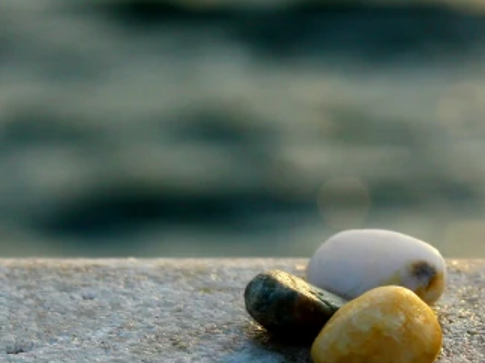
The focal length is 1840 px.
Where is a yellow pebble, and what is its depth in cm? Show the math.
Position in the image: (380, 338)
Edge pixels: (314, 353), (440, 326)
Size in pixels = √((440 − 314)² + (353 − 326)²) = 129 px
True size ≈ 2.4 cm
Distance from the camera = focal length × true size ÷ size in pixels = 1840 × 2.4 ÷ 129 = 34.2 cm
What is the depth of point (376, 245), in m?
0.376
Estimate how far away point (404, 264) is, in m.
0.372
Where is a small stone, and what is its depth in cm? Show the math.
Position in the image: (377, 264)
Edge pixels: (310, 260), (445, 269)
Size in pixels = √((445 − 310)² + (269 − 260)²) = 135 px
True size ≈ 2.7 cm
Distance from the camera = focal length × true size ÷ size in pixels = 1840 × 2.7 ÷ 135 = 36.8 cm
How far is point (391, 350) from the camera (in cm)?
33.8
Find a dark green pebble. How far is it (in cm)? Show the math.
Position in the image: (290, 306)
Edge pixels: (247, 293), (329, 318)
Size in pixels = √((329 − 247)² + (318 − 293)²) = 86 px
True size ≈ 1.7 cm
Distance from the camera = focal length × true size ÷ size in pixels = 1840 × 1.7 ÷ 86 = 36.4 cm
